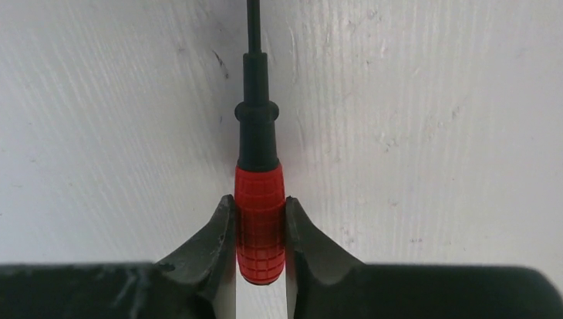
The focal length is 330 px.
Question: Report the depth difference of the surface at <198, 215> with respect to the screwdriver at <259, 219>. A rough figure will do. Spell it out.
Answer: Four centimetres.

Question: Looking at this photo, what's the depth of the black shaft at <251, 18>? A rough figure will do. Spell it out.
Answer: Twelve centimetres.

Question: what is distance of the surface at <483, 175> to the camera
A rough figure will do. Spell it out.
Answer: Seventeen centimetres.

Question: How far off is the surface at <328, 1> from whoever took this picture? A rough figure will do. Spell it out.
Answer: Thirteen centimetres.

